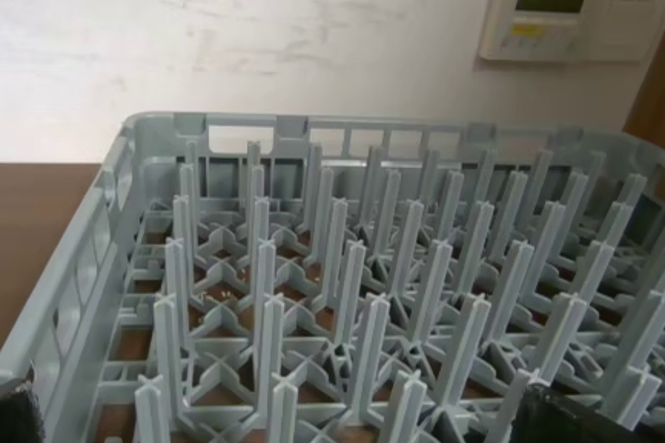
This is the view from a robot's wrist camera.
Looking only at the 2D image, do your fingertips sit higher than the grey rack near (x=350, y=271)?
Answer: No.
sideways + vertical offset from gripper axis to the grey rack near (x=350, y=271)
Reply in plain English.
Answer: It's 4.4 centimeters right and 8.0 centimeters down.
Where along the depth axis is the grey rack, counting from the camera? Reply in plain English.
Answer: Maybe 30.2 centimeters.
